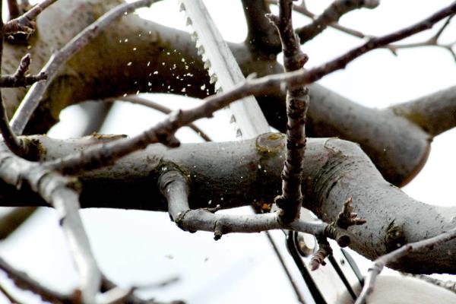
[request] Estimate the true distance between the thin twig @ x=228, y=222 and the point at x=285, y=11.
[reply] My estimate is 171 mm.
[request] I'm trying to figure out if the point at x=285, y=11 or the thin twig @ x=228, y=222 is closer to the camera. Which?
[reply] It looks like the point at x=285, y=11 is nearer.
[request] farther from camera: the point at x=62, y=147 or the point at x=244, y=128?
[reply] The point at x=244, y=128 lies farther out.
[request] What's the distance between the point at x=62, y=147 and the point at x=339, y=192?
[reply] Best guess: 234 mm.
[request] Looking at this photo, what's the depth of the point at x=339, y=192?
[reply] The depth is 806 mm.
